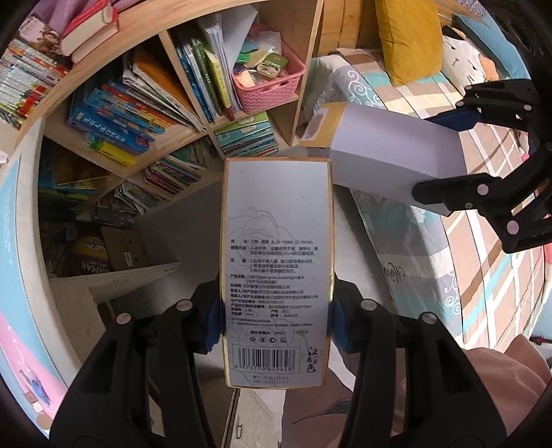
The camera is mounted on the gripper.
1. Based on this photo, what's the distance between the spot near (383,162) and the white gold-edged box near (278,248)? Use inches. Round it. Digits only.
3
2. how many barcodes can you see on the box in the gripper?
One barcode
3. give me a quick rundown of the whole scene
A black gripper is holding a box with printed Chinese text and gold edges, while another black robot hand on the right holds a greyish box. Behind them is a wooden shelf packed with books and a pink basket. A yellow cushion and a patterned fabric with coloured stripes are off to the right.
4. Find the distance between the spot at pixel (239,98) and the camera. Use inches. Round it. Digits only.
19
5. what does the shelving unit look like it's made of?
It looks like wood or a wood-effect board.
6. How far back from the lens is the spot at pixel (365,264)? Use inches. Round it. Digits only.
35
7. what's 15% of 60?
9
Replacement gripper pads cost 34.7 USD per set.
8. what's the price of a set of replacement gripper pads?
A set of replacement gripper pads costs 34.7 USD.
